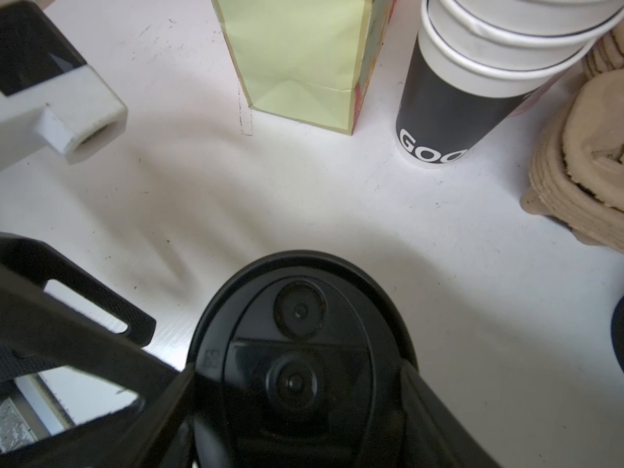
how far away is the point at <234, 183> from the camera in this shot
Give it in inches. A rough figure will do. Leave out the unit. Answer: 9
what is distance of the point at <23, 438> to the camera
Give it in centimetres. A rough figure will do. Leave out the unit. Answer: 17
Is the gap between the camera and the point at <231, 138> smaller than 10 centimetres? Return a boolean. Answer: False
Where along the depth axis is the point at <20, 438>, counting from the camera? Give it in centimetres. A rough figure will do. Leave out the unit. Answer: 17
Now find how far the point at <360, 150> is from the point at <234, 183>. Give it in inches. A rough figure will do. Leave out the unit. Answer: 5
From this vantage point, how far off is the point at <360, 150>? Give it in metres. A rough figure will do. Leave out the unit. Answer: 0.25
